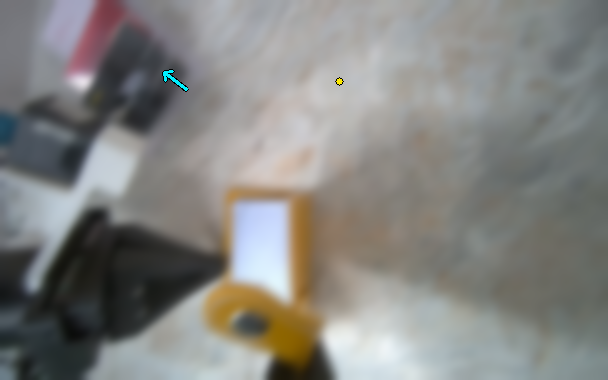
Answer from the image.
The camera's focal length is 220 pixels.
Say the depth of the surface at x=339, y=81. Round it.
Roughly 17 centimeters.
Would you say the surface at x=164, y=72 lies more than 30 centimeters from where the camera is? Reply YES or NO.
NO
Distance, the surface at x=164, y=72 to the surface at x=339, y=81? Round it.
Roughly 17 centimeters in a straight line.
